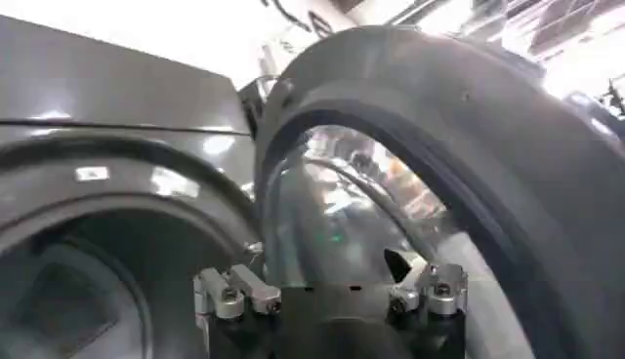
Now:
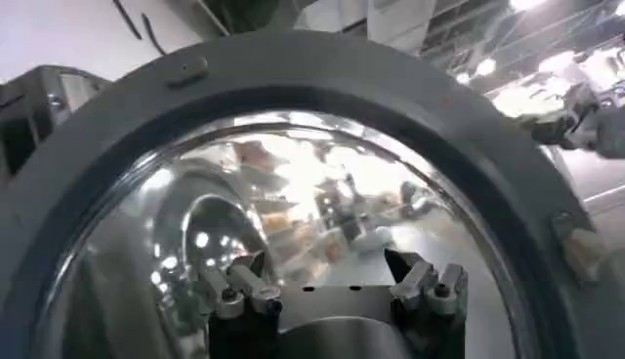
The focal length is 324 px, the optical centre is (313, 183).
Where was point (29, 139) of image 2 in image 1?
[255, 128]
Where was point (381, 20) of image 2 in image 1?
out of view
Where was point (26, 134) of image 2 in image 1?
[253, 124]
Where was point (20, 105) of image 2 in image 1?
[247, 106]
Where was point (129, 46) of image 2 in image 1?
[261, 16]
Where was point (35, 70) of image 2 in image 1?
[255, 80]
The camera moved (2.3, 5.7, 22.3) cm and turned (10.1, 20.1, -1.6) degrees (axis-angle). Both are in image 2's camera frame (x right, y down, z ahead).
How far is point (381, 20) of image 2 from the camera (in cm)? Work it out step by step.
Match in image 1: out of view, so can't triangulate
Estimated depth ≈ 548.9 cm
